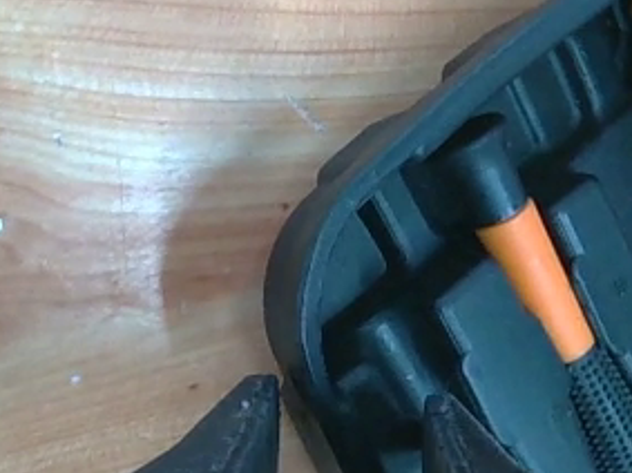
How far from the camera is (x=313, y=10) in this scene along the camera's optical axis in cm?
16.4

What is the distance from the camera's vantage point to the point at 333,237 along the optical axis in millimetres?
130

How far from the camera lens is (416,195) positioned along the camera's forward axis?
0.160m

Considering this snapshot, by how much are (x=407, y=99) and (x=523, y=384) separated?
6.0 cm

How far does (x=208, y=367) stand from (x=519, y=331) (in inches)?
2.24

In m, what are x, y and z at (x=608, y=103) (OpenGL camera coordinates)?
(0.061, 0.027, -0.181)

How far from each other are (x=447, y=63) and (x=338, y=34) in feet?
0.081

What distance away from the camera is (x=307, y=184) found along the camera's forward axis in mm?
165

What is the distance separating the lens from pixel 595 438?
0.166 m

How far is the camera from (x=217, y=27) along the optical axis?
15.7 cm

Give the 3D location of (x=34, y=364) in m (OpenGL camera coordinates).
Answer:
(-0.047, -0.021, -0.146)

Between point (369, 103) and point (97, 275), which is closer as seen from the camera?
point (97, 275)

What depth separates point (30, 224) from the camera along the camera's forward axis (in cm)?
14.5

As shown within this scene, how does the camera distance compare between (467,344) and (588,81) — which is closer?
(467,344)

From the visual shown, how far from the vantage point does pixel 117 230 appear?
151 mm

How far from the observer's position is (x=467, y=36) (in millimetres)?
179

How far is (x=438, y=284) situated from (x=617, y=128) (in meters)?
0.056

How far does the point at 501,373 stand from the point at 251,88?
0.069 metres

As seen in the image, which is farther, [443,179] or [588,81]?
[588,81]

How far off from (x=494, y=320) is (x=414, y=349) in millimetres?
16

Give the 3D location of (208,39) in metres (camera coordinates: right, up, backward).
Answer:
(-0.019, 0.034, -0.156)
